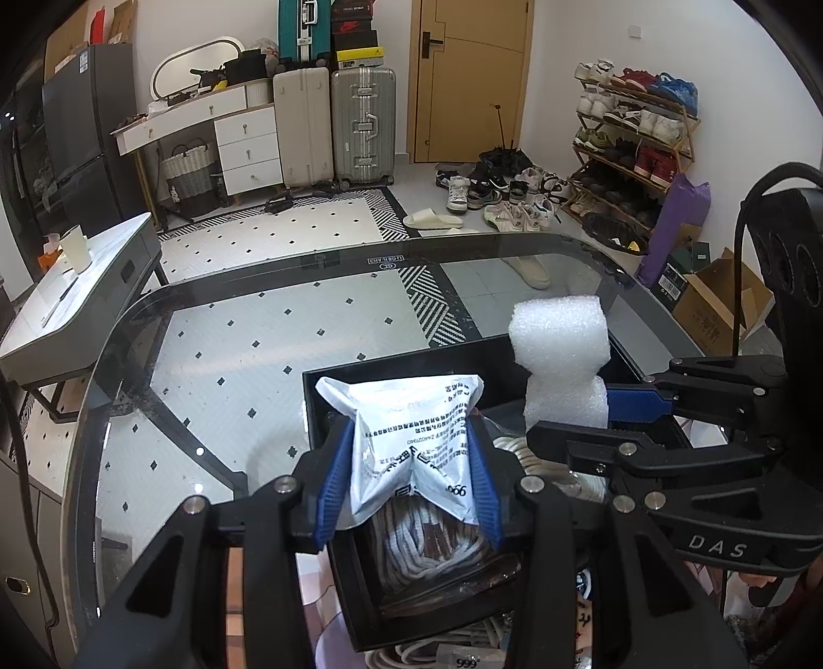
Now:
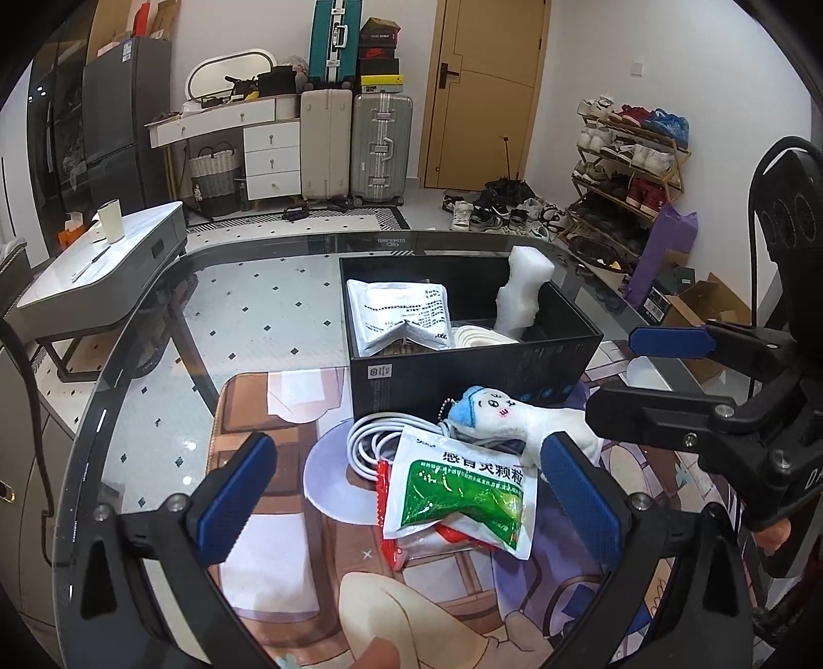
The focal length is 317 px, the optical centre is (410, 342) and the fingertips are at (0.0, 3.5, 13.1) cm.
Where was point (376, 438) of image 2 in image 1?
[401, 646]
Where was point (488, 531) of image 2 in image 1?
out of view
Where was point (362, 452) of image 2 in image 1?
[384, 657]
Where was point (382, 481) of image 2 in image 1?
out of view
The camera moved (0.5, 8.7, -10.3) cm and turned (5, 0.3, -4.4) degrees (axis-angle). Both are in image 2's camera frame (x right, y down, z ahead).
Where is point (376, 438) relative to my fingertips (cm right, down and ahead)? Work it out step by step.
Same point in image 1: (401, 646)
Lens distortion: too large to triangulate
Estimated depth: about 18.4 cm
Right of the camera: about -2.0 cm
Down from the camera: about 5.8 cm
Offset = (right, down, depth) - fingertips = (-2.0, 5.8, 18.4) - (0.0, 3.5, 13.1) = (-2.0, 2.3, 5.3) cm
Between the fingers? no
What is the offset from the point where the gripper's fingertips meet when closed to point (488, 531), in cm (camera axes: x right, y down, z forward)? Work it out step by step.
Same point in image 1: out of view, so can't triangulate
Estimated depth: about 13.2 cm
Right of the camera: about 3.9 cm
Down from the camera: about 9.3 cm
Offset = (right, down, depth) - fingertips = (3.9, 9.3, 13.2) - (0.0, 3.5, 13.1) = (3.9, 5.8, 0.1) cm
Between the fingers? no
